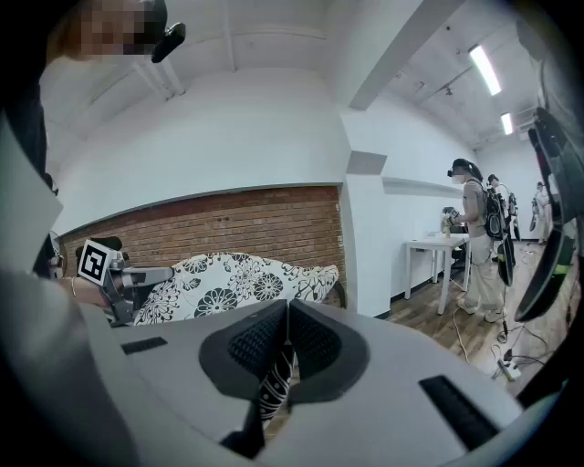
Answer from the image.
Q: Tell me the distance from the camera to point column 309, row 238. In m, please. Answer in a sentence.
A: I'd say 1.28 m.
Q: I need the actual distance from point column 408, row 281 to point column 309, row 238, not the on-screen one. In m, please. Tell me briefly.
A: Best guess: 1.47 m.
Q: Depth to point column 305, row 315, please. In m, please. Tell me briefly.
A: Looks like 0.08 m.
